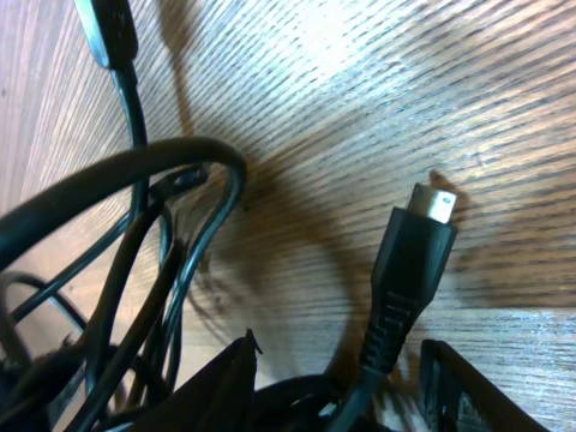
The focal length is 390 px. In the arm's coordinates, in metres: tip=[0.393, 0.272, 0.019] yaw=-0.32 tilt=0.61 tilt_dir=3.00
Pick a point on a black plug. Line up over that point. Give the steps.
Black plug: pixel (108, 19)
Spot straight below the gripper: (365, 330)
Offset right in the picture: about -0.084 m
Offset up in the picture: about 0.070 m
Picture right, in the arm's axes = (cos(yaw), sin(yaw)) = (cos(-0.32), sin(-0.32)) = (0.949, -0.315)
Picture up, in the arm's axes = (-sin(yaw), cos(yaw)) = (0.315, 0.949)
Move = offset right * picture right + offset up * picture up = -0.084 * (0.949, -0.315) + 0.070 * (0.315, 0.949) = (-0.058, 0.093) m
New position = tip + move = (0.393, 0.272) + (-0.058, 0.093) = (0.335, 0.365) m
Length of the move = sqrt((-0.058)^2 + 0.093^2) = 0.110 m
Lined up to begin with (within 0.02 m)? 0.110 >= 0.02, so no
